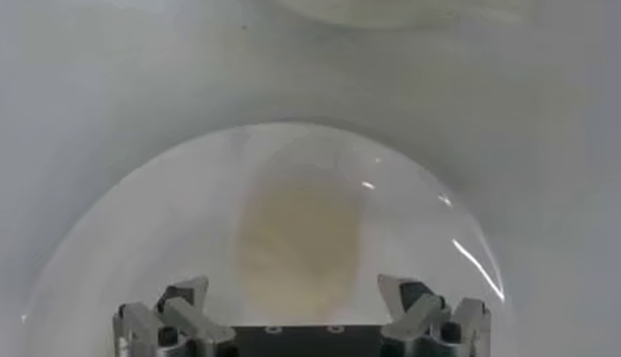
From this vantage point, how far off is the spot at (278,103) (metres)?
0.281 metres
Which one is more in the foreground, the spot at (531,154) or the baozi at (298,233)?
the baozi at (298,233)
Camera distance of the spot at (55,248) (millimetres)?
246 millimetres
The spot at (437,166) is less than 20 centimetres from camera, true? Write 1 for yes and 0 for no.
0
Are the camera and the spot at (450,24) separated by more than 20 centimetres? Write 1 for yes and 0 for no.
1
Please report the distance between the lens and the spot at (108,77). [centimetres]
25.5 centimetres
